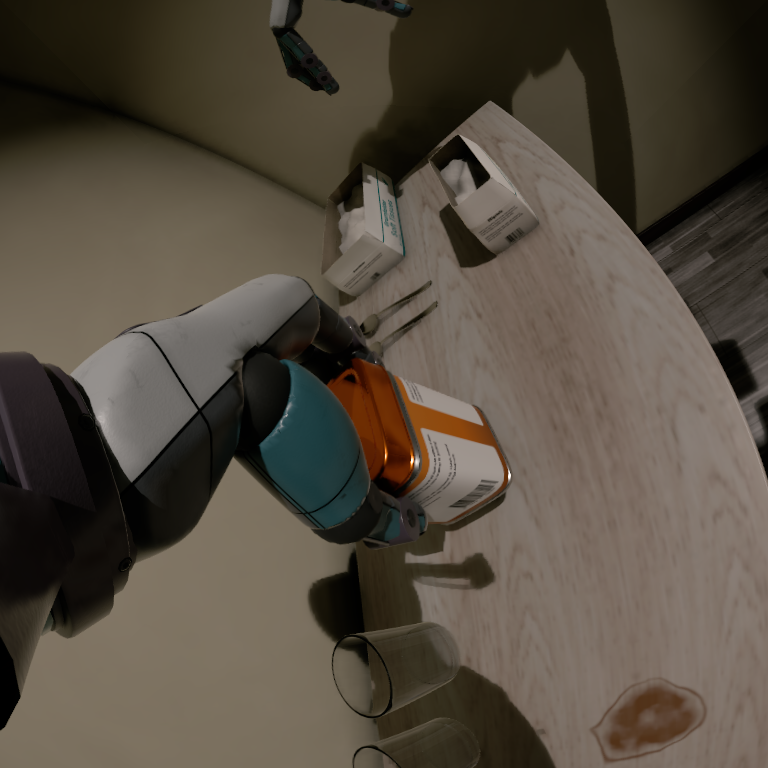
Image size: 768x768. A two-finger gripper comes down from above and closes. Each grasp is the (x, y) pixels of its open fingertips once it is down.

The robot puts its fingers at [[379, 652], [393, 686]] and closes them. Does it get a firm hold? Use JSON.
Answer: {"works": false, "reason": "misses"}

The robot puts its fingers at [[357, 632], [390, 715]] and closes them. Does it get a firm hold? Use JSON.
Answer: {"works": true}

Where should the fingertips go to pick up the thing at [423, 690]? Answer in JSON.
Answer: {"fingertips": [[369, 625], [403, 712]]}

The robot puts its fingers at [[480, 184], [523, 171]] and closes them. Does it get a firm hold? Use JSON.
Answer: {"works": true}

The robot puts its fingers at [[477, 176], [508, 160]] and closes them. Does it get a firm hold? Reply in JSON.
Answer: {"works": true}

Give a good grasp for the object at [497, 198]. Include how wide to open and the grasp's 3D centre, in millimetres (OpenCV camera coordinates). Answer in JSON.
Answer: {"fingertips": [[484, 180], [504, 161]], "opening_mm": 33, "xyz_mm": [119, -230, 322]}

